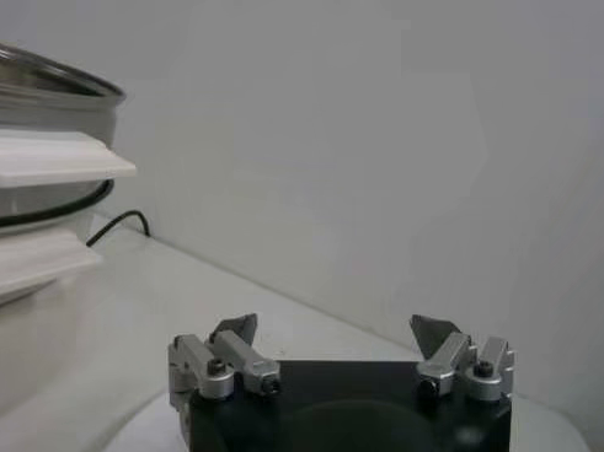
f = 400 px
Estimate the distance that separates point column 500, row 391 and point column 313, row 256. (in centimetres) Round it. Close to 39cm.
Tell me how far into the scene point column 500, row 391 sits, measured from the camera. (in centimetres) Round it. I'd estimate 15cm.
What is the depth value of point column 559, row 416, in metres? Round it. Looks like 0.47m.
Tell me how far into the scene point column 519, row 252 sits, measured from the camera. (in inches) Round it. Point column 519, row 252 sits about 18in away.
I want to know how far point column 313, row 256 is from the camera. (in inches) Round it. Estimated at 21in.
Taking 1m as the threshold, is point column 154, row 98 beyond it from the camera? No
